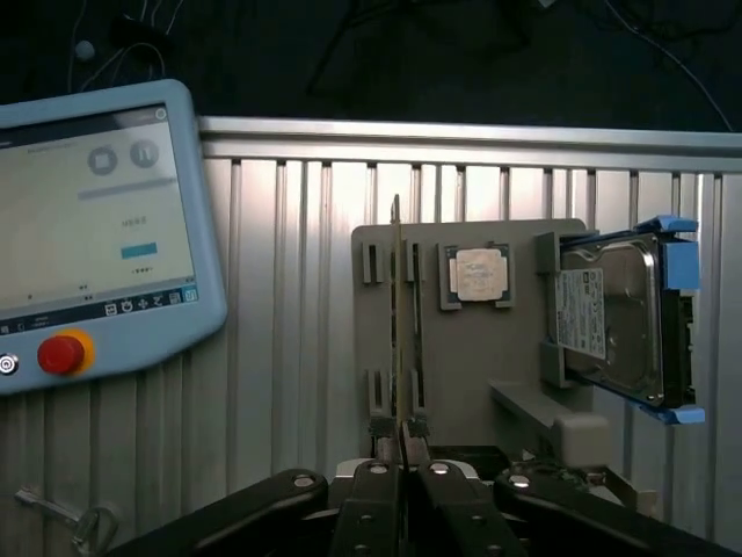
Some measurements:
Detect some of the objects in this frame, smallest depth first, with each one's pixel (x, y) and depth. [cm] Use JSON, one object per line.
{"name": "hard disk drive", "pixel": [625, 318], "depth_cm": 28.2}
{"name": "cpu processor", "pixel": [479, 274], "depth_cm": 38.6}
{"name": "metal key", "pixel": [84, 527], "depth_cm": 39.2}

